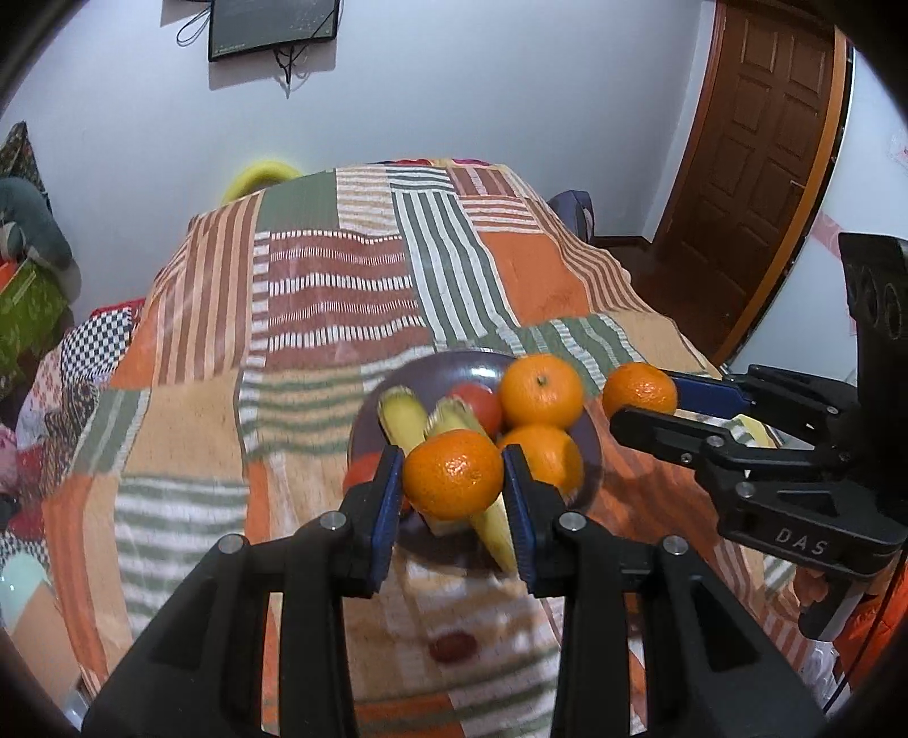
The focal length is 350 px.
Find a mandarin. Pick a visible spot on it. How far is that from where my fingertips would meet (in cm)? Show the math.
Where the fingertips would meet: pixel (454, 457), depth ≈ 13.1 cm
Mandarin: pixel (452, 474), depth ≈ 10.0 cm
Ahead = object depth − fingertip depth = 10.0 − 13.1 = -3.1 cm
Right of the fingertips ≈ 0.0 cm
Down from the fingertips ≈ -0.3 cm
Distance = √(ahead² + right² + down²) = √((-3.1)² + 0.0² + (-0.3)²) = 3.1 cm
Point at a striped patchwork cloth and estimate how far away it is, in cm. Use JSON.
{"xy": [340, 296], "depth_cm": 36.3}
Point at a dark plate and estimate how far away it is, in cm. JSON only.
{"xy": [590, 448], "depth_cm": 25.6}
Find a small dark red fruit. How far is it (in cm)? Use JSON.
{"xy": [452, 646], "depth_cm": 15.2}
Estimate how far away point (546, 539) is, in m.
0.073
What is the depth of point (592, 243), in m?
1.400
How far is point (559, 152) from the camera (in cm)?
132.0
